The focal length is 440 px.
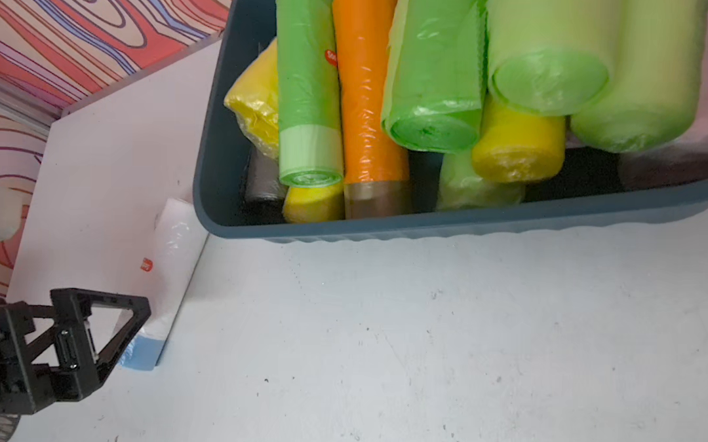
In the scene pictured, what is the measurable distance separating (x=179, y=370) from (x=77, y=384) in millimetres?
111

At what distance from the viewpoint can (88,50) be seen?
24.32 inches

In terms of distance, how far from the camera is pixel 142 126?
0.56 metres

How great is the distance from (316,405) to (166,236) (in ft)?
0.67

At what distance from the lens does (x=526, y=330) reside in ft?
0.85

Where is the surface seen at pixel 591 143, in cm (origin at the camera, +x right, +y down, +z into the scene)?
(11.5, -3.4, 21.3)

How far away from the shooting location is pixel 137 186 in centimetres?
52.8

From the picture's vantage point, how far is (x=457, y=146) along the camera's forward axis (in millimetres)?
231

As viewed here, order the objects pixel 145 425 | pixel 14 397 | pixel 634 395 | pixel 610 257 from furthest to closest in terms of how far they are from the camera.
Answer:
pixel 145 425 → pixel 14 397 → pixel 610 257 → pixel 634 395

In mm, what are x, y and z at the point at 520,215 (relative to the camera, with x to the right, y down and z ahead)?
(80, -2, 209)

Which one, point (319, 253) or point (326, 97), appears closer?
point (326, 97)

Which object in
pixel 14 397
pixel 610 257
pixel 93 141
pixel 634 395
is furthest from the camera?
pixel 93 141

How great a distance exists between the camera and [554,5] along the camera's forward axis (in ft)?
0.57

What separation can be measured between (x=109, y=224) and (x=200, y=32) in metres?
0.25

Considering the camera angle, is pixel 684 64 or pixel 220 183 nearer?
pixel 684 64

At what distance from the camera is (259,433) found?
0.33 meters

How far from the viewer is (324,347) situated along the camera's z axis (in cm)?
32.7

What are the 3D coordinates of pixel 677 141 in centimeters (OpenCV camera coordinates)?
(15.0, -3.4, 20.3)

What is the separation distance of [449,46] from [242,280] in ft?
0.87

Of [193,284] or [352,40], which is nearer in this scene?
[352,40]

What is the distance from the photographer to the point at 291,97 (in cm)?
29.5

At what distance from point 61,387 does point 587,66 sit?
0.35 metres

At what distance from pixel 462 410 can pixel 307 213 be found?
163 mm
